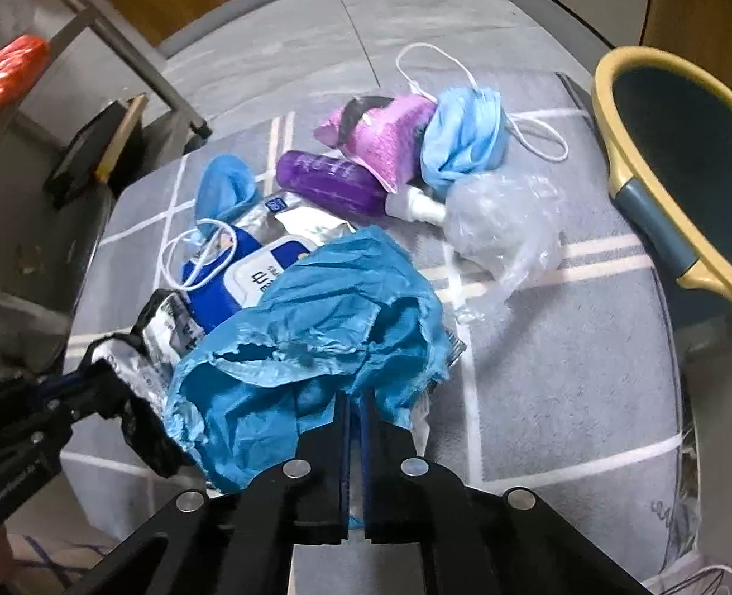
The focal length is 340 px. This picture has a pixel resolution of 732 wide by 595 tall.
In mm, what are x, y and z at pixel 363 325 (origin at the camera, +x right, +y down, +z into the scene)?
(-1, 12, 139)

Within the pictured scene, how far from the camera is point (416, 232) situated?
0.216m

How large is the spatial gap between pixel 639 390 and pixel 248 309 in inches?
8.35

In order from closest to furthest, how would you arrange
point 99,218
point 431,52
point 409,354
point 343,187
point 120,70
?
point 409,354 → point 343,187 → point 99,218 → point 431,52 → point 120,70

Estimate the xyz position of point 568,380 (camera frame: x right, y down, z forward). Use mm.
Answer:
(112, 44, 162)

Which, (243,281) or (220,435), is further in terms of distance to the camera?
(243,281)

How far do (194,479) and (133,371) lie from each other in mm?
113

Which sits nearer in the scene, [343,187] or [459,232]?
[459,232]

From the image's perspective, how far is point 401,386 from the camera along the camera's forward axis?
0.129m

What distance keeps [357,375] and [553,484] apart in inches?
5.01

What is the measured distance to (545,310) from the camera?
0.178 m

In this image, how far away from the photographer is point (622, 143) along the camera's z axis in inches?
6.23

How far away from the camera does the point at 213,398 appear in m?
0.132

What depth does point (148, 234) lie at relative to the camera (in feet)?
0.969

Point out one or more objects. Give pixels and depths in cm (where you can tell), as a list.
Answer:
- clear plastic bag [507,227]
- yellow-rimmed teal bin [702,171]
- pink wrapper [390,132]: 17.9 cm
- black box [94,155]: 42.9 cm
- crumpled blue plastic bag [311,328]: 13.8 cm

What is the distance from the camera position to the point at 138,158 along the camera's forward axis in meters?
0.580

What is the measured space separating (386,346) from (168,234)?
10.24 inches

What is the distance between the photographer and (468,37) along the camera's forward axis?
1.936 feet
